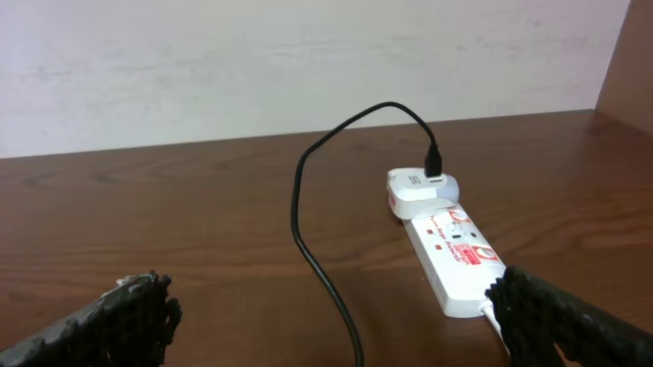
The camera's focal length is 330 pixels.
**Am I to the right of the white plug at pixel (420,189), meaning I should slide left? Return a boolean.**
false

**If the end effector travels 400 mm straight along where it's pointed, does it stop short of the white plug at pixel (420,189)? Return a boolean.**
false

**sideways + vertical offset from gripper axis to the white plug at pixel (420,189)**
98 mm to the right; 77 mm down

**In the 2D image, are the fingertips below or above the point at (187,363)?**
above

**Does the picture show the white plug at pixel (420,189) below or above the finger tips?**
above

